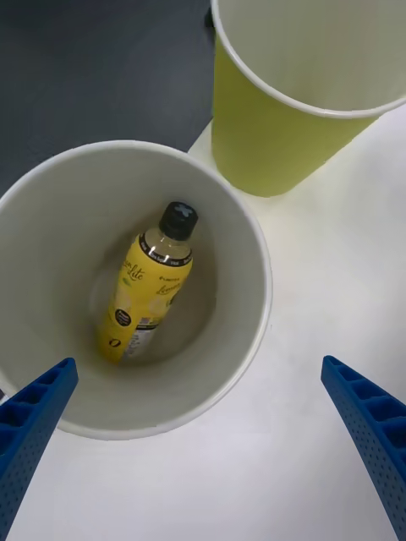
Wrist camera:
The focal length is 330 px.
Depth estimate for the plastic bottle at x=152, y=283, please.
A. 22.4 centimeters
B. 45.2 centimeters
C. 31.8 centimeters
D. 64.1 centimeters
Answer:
C
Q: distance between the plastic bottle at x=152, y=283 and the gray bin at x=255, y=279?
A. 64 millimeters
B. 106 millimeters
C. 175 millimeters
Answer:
B
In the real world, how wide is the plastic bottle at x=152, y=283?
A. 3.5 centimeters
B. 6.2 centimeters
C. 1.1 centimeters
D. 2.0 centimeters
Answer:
B
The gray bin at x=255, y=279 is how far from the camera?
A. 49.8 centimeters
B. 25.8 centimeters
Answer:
B
